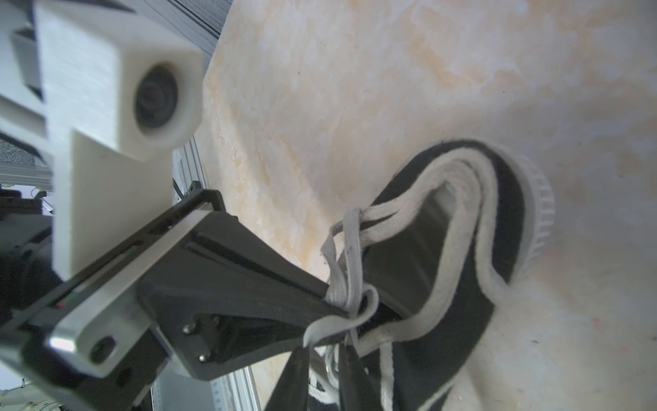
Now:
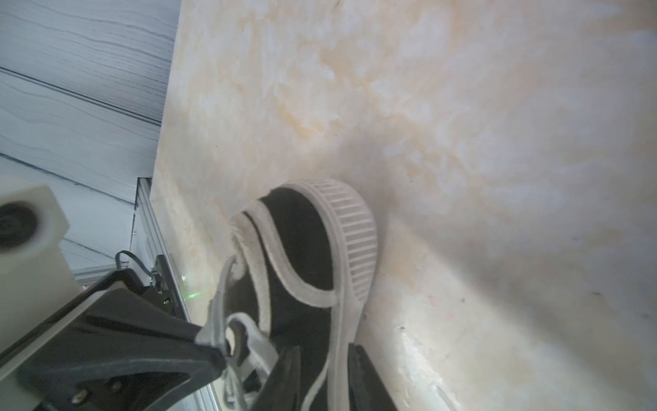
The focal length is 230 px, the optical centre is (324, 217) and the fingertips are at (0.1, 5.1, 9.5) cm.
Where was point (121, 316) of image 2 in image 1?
[238, 247]
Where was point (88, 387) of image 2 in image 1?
[200, 318]
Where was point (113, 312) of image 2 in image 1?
[226, 239]
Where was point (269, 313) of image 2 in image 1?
[450, 299]
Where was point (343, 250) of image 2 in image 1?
[533, 243]
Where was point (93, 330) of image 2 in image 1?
[210, 255]
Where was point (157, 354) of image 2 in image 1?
[285, 303]
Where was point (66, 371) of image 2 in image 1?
[191, 298]
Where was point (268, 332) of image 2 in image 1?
[439, 319]
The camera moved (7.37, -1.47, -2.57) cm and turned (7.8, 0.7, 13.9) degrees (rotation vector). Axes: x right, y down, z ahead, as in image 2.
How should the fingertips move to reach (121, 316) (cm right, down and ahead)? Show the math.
Match in image 1: (238, 247)
Lens distortion: small
With the camera's turn undone = (238, 247) rotated by (-7.8, -0.7, -13.9) degrees = (246, 301)
Parallax in x = 246 − 121 = 125 px
Pixels from centre = 246 − 324 = -78 px
Depth = (focal length × move right − pixels from centre × move ahead) / parallax = (230 × 7.37 − (-78) × (-2.57)) / 125 = (1695.1 − 200.46) / 125 = 1494.64 / 125 = 12.0 cm
Right of the camera ≈ -10.6 cm
Down from the camera ≈ 4.8 cm
From the fingertips = (right, down, depth) − fingertips = (-10.6, 4.8, 12.0) − (0.1, 5.1, 9.5) = (-10.7, -0.3, 2.5) cm
Is that point where the fingertips would close? no
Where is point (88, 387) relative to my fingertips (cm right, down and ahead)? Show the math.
Match in image 1: (200, 318)
Lens distortion: small
With the camera's turn undone = (200, 318) rotated by (-7.8, -0.7, -13.9) degrees = (220, 389)
Parallax in x = 220 − 88 = 132 px
Pixels from centre = 220 − 324 = -104 px
Depth = (focal length × move right − pixels from centre × move ahead) / parallax = (230 × 7.37 − (-104) × (-2.57)) / 132 = (1695.1 − 267.28) / 132 = 1427.82 / 132 = 10.8 cm
Right of the camera ≈ -11.1 cm
Down from the camera ≈ 7.4 cm
From the fingertips = (right, down, depth) − fingertips = (-11.1, 7.4, 10.8) − (0.1, 5.1, 9.5) = (-11.2, 2.3, 1.3) cm
Is that point where the fingertips would close? no
